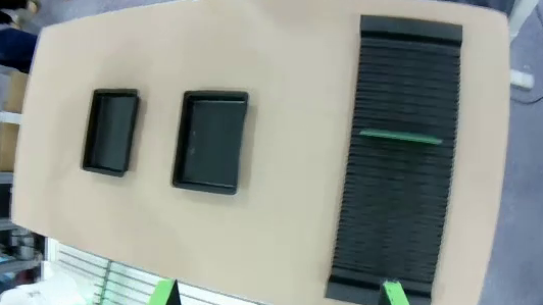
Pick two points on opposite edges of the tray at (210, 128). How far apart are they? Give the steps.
Actual span ≈ 12.6 cm
Edges: (178, 136), (241, 144)
Apparent span = √((241 − 178)² + (144 − 136)²) = 64 px
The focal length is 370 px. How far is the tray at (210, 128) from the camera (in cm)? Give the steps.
Depth = focal length × actual span ÷ apparent span = 370 × 12.6 ÷ 64 = 72.8 cm
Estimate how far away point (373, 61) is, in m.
0.583
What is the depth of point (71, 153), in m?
0.816
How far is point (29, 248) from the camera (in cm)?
188.1
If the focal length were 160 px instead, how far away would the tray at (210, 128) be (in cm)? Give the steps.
Depth = focal length × actual span ÷ apparent span = 160 × 12.6 ÷ 64 = 31.5 cm
